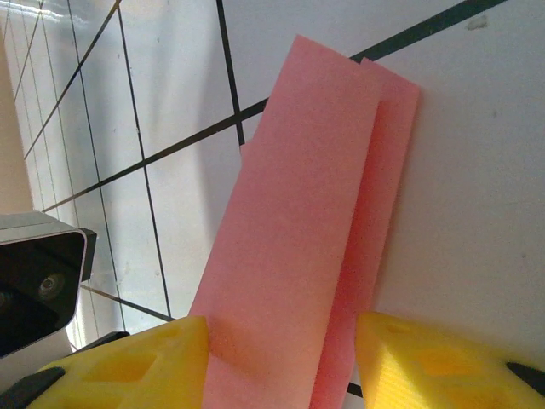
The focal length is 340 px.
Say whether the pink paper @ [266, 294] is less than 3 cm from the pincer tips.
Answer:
Yes
